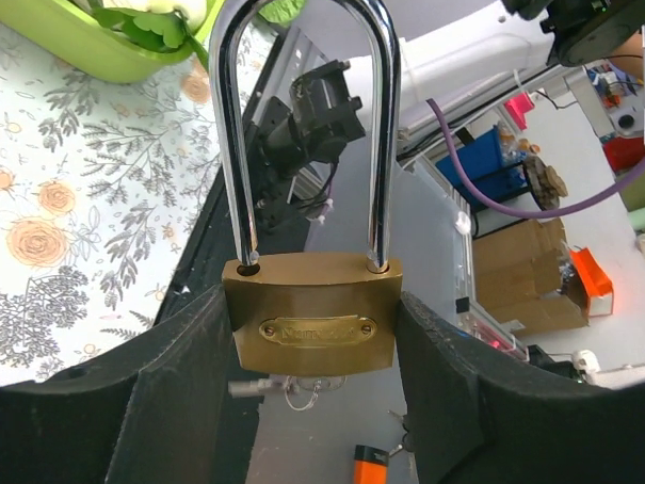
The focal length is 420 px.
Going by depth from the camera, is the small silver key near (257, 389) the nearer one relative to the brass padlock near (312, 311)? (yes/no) No
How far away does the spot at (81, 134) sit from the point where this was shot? 0.370 m
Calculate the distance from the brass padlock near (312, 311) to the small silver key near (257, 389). 0.298 m
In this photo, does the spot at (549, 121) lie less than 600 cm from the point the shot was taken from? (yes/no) Yes
